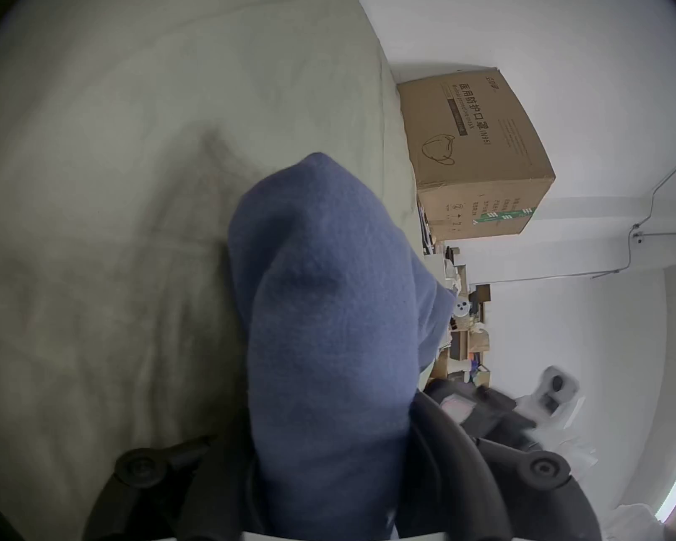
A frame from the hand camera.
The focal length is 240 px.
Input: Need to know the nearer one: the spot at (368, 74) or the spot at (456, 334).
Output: The spot at (368, 74).
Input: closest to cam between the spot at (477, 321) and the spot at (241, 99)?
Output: The spot at (241, 99).
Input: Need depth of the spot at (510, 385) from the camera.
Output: 7.2 feet.
